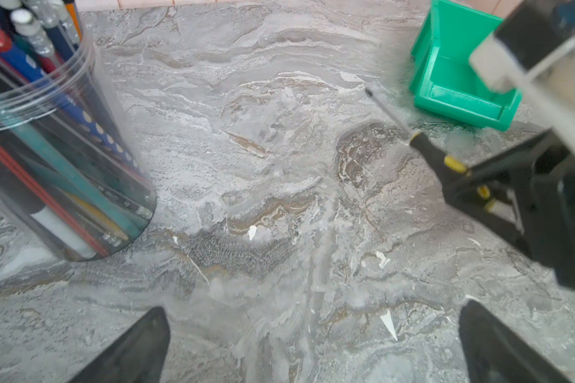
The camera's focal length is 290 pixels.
Operator: how far from the screwdriver @ (425, 146) are the gripper tips right now
I need it in metres.
Robot: 0.203
